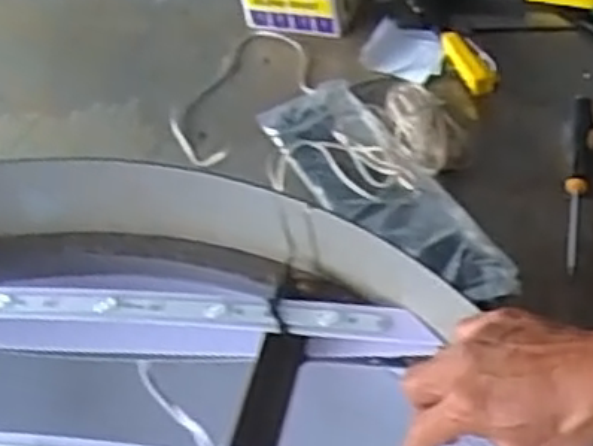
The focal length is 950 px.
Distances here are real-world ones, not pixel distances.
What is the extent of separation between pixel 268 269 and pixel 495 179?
0.814 ft

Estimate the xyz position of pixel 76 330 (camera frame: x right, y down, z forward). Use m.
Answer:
(-0.155, 0.076, 0.702)

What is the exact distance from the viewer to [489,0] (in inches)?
40.70

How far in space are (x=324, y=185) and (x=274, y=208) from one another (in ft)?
0.687

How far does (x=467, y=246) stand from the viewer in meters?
0.760

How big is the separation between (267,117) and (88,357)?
346mm

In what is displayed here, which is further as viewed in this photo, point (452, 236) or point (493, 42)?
point (493, 42)

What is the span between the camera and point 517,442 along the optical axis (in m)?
0.482

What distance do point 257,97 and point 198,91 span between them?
0.209 feet

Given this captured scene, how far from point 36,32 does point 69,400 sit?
0.574 metres

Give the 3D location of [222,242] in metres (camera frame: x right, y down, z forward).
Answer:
(-0.055, 0.015, 0.740)

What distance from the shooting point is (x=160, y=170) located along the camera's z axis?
703 millimetres

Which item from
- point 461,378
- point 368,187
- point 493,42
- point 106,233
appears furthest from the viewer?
point 493,42

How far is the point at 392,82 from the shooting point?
0.967m

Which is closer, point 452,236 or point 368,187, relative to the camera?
point 452,236

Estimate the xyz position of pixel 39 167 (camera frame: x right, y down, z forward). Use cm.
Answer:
(-18.8, -4.1, 73.1)

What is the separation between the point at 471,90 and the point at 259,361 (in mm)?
410

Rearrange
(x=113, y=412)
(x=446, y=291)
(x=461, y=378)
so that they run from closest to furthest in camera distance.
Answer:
(x=461, y=378) → (x=446, y=291) → (x=113, y=412)

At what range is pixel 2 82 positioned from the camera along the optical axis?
1.083m

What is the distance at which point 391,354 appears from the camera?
0.642 meters

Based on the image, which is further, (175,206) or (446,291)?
(175,206)

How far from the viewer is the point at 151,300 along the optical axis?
2.196 feet

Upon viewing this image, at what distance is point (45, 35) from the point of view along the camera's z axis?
1.130 m
